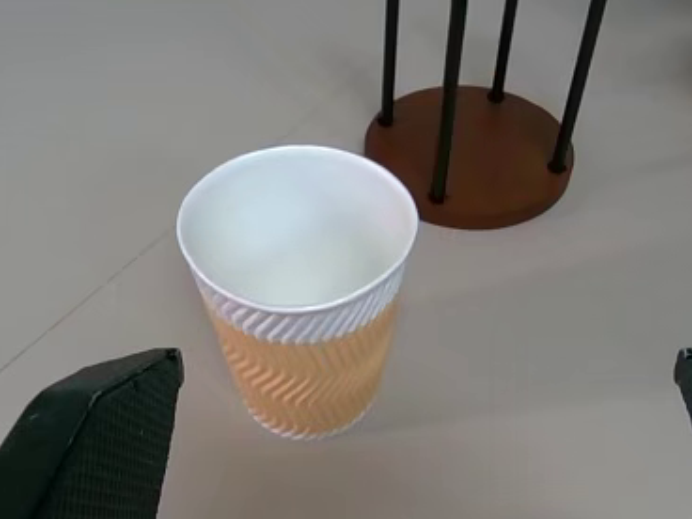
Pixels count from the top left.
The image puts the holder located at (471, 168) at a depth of 36.9 cm.
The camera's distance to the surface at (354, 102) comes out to 42.2 cm.
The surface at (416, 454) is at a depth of 27.3 cm.
